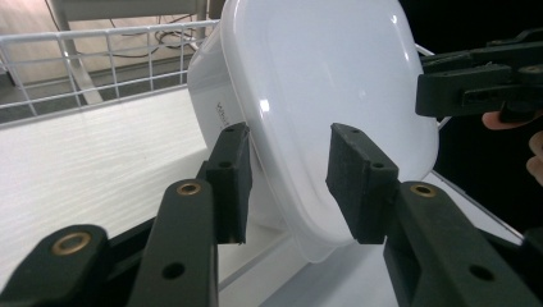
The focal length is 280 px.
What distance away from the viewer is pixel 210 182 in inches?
3.30

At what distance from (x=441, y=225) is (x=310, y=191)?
3.33 inches

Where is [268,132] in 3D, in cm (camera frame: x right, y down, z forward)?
(-0.2, -1.0, 13.0)

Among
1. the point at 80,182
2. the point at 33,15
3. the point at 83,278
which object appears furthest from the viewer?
the point at 33,15

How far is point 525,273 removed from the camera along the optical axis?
6.3 cm

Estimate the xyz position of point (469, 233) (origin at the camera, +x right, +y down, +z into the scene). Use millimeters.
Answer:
(44, 18, 61)

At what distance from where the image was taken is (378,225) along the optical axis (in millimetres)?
87

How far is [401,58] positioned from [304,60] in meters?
0.112

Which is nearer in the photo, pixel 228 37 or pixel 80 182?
pixel 228 37

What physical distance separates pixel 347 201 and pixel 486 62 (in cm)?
16.7

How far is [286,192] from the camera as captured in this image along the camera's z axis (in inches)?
5.29

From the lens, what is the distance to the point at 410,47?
0.250 metres

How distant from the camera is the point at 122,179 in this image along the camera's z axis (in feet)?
1.245

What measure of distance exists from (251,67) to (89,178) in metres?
0.342

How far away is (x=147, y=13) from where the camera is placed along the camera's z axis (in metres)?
1.349

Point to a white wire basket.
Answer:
(96, 54)

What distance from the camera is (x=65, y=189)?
35.0cm

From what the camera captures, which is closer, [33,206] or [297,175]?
[297,175]

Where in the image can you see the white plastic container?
[320,95]
